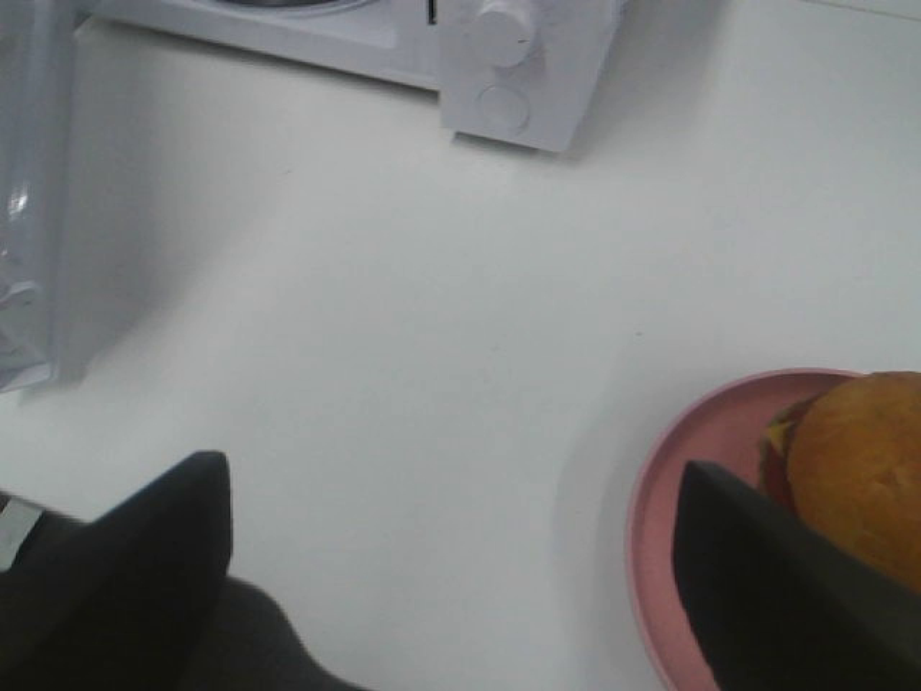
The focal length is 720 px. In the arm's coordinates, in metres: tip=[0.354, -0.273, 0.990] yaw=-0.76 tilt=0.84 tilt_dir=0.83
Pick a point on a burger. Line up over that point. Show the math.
Burger: pixel (842, 449)
Spot straight below the gripper: (459, 625)
Offset right in the image ~ 0.147 m
Offset up in the image ~ 0.056 m
Image right, in the arm's axes = (cos(yaw), sin(yaw)) = (cos(-0.76), sin(-0.76)) = (0.725, -0.689)
Image up, in the arm's axes = (-sin(yaw), cos(yaw)) = (0.689, 0.725)
Move = offset right * image right + offset up * image up = 0.147 * (0.725, -0.689) + 0.056 * (0.689, 0.725) = (0.145, -0.061) m
Target = tip + move = (0.354, -0.273) + (0.145, -0.061) = (0.499, -0.334) m
Distance to move = sqrt(0.145**2 + (-0.061)**2) = 0.157 m
Lined up to begin with (within 0.02 m)? 0.157 >= 0.02, so no
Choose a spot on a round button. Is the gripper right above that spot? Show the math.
Round button: pixel (504, 32)
Spot straight below the gripper: (459, 625)
Offset right in the image ~ 0.025 m
Offset up in the image ~ 0.307 m
Image right, in the arm's axes = (cos(yaw), sin(yaw)) = (cos(-0.76), sin(-0.76)) = (0.725, -0.689)
Image up, in the arm's axes = (-sin(yaw), cos(yaw)) = (0.689, 0.725)
Move = offset right * image right + offset up * image up = 0.025 * (0.725, -0.689) + 0.307 * (0.689, 0.725) = (0.230, 0.205) m
Target = tip + move = (0.354, -0.273) + (0.230, 0.205) = (0.584, -0.068) m
Distance to move = sqrt(0.230**2 + 0.205**2) = 0.308 m
Lined up (within 0.02 m)? 0.308 >= 0.02, so no
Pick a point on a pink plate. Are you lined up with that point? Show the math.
Pink plate: pixel (721, 428)
Spot straight below the gripper: (459, 625)
Offset right in the image ~ 0.130 m
Offset up in the image ~ 0.089 m
Image right, in the arm's axes = (cos(yaw), sin(yaw)) = (cos(-0.76), sin(-0.76)) = (0.725, -0.689)
Image up, in the arm's axes = (-sin(yaw), cos(yaw)) = (0.689, 0.725)
Move = offset right * image right + offset up * image up = 0.130 * (0.725, -0.689) + 0.089 * (0.689, 0.725) = (0.156, -0.025) m
Target = tip + move = (0.354, -0.273) + (0.156, -0.025) = (0.510, -0.298) m
Distance to move = sqrt(0.156**2 + (-0.025)**2) = 0.158 m
Lined up (within 0.02 m)? 0.158 >= 0.02, so no
